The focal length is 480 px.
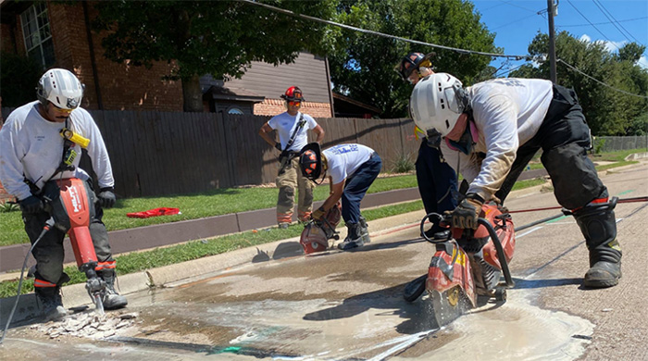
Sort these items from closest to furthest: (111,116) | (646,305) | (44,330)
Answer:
(646,305) < (44,330) < (111,116)

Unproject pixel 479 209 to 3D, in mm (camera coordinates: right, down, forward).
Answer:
(895, 167, 2770)

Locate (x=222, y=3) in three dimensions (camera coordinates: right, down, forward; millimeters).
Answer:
(-2332, -4078, 11109)

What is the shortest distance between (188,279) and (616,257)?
398 centimetres

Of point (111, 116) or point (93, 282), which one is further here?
point (111, 116)

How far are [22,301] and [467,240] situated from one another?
3689 mm

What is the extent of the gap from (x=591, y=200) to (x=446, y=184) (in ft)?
7.48

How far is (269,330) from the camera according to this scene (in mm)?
3037

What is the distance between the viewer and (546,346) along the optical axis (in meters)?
2.35

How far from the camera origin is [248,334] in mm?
3000

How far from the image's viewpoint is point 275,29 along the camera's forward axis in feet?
41.2

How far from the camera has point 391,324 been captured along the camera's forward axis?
114 inches

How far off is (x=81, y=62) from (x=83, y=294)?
36.5ft

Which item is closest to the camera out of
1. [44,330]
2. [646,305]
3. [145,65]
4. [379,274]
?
[646,305]

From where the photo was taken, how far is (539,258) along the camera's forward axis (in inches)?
168

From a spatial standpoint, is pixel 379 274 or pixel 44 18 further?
pixel 44 18

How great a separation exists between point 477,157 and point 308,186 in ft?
12.0

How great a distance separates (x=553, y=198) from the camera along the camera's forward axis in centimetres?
977

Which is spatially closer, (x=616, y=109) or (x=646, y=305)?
(x=646, y=305)

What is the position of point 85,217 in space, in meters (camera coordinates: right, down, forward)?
(-1.92, 0.29, 3.88)

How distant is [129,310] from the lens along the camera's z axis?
3963 millimetres

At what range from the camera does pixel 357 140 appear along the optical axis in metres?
17.6

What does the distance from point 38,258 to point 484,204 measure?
3398 millimetres
